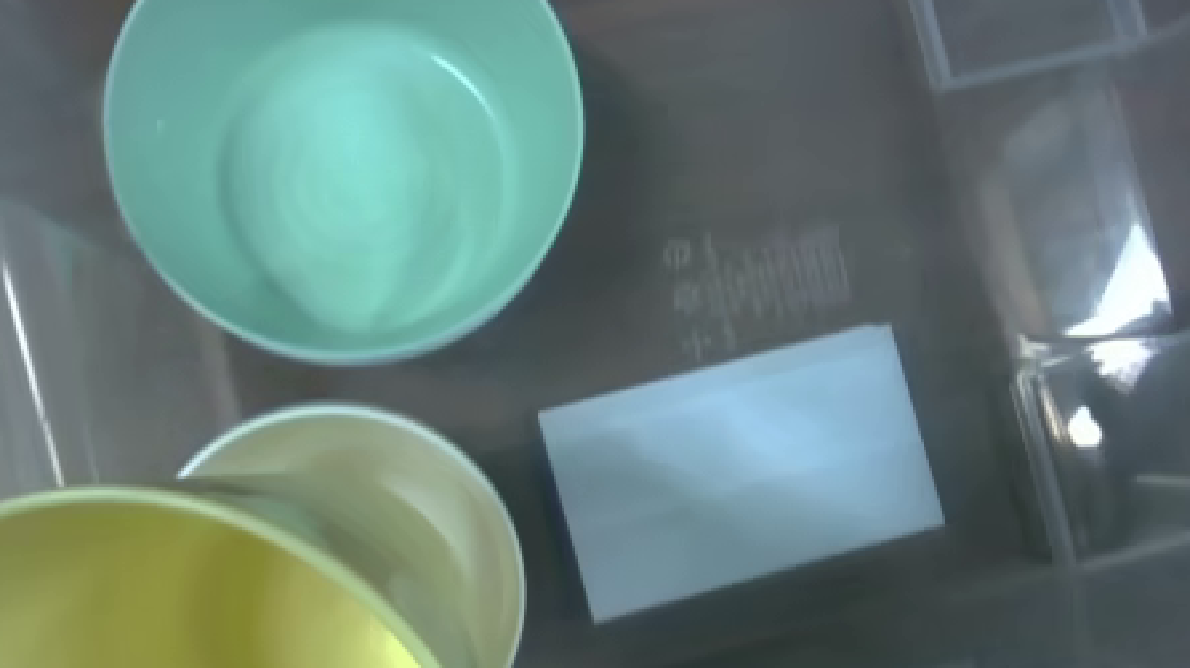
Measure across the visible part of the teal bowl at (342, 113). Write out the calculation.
Physical size ~ 11.8 cm
Edge pixels: (107, 157), (579, 157)
Size in pixels = 579 - 107 = 472 px
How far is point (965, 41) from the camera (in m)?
0.296
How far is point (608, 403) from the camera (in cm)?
28.4
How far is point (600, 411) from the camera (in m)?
0.284
